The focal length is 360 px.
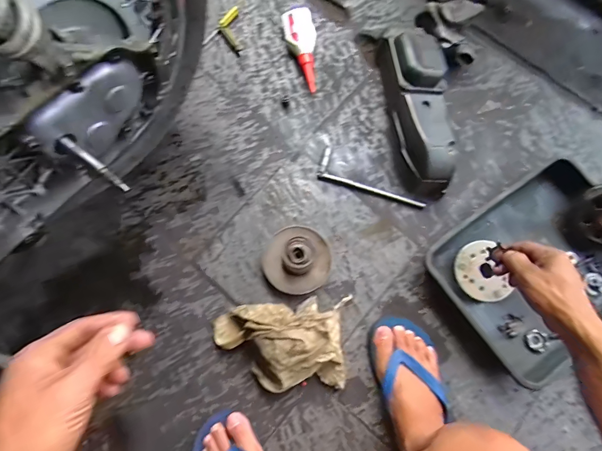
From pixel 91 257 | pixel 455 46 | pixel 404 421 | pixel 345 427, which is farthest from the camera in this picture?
pixel 455 46

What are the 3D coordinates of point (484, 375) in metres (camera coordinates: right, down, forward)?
(0.306, 0.249, 0.601)

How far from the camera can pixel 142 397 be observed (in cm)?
58.6

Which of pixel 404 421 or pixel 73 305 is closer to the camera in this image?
pixel 404 421

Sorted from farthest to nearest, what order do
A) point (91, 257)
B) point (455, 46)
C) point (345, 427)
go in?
point (455, 46) → point (91, 257) → point (345, 427)

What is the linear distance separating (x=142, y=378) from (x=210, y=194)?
1.099 ft

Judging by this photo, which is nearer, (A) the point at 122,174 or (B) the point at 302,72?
(A) the point at 122,174

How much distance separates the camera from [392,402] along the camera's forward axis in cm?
53.9

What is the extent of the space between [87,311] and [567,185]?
873 mm

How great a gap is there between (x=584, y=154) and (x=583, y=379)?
48.2 cm

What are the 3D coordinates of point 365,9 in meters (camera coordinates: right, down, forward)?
(0.143, -0.479, 0.802)

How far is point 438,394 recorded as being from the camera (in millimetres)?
556

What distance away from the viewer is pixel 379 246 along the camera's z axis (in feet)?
2.177

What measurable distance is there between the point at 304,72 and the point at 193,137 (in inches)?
10.25

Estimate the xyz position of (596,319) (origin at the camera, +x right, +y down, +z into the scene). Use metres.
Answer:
(0.324, 0.103, 0.396)

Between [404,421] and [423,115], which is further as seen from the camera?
[423,115]

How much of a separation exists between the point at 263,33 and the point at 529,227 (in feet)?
2.139

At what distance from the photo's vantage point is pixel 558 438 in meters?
0.582

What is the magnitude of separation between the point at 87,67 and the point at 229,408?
1.669ft

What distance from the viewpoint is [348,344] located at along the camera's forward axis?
24.33 inches

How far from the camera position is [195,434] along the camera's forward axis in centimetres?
56.2

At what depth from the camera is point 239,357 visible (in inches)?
24.04

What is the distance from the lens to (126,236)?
0.647 m
